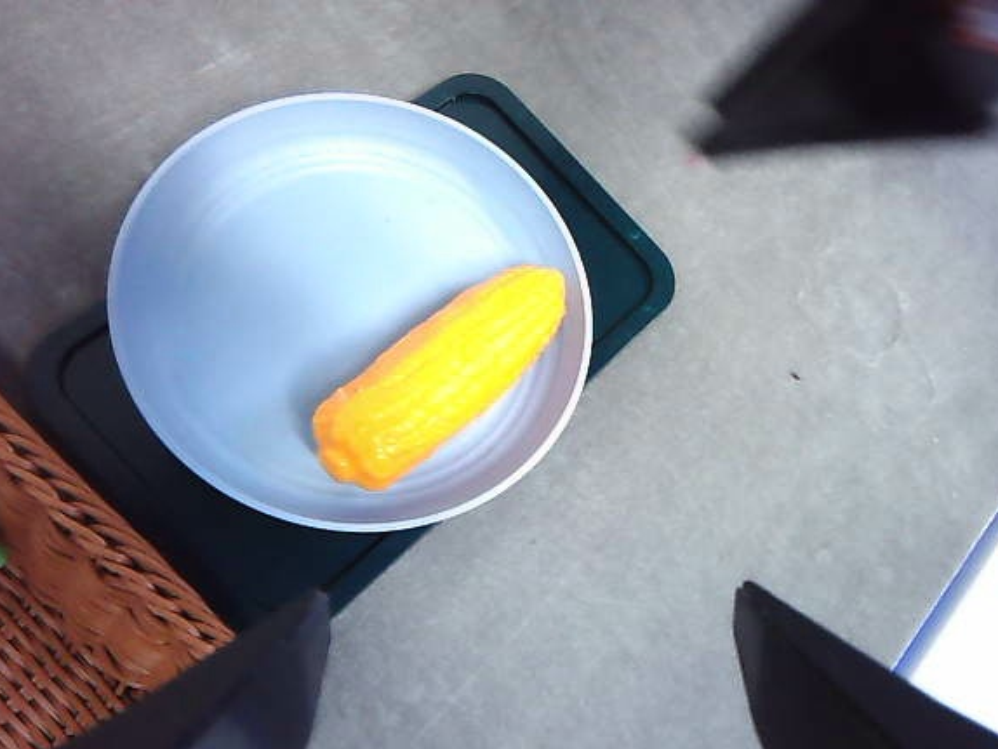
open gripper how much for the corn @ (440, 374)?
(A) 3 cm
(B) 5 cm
B
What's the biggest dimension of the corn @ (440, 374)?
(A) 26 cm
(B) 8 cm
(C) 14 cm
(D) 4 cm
C
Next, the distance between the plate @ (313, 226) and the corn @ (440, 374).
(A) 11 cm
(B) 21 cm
A
